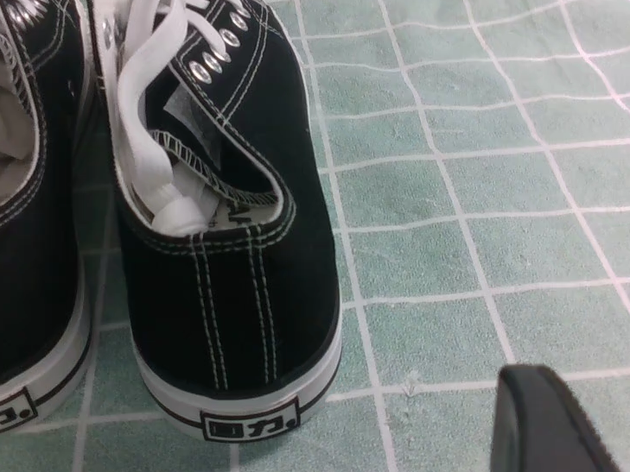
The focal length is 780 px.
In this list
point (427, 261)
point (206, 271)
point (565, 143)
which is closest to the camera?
point (206, 271)

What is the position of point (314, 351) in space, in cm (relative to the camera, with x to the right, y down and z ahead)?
(0.0, 3.5, 23.4)

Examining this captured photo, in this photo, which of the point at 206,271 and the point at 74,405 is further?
the point at 74,405

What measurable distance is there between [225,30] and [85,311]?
0.109 meters

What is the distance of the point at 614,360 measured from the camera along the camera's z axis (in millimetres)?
263

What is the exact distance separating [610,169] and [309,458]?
18.6 centimetres

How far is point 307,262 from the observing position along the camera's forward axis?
0.731 feet

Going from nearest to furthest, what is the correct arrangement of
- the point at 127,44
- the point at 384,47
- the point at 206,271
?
the point at 206,271 → the point at 127,44 → the point at 384,47

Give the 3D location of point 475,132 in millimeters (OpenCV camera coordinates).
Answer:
(74, -48, 364)

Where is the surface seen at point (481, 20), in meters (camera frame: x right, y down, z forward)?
(0.093, -0.120, 0.441)

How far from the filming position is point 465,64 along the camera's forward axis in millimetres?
408

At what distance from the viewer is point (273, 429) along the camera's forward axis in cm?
24.0

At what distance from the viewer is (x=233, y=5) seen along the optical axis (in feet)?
0.891

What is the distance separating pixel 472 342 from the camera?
272 millimetres

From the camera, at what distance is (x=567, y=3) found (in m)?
0.448

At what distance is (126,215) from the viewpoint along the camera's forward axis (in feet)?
0.712

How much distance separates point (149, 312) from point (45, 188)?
0.054m

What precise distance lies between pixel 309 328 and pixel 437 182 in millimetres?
132

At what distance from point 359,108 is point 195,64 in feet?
0.526

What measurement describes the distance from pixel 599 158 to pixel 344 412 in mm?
171

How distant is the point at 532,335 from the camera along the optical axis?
0.896 ft

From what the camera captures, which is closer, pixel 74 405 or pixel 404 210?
pixel 74 405

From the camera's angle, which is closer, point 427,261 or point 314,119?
point 427,261
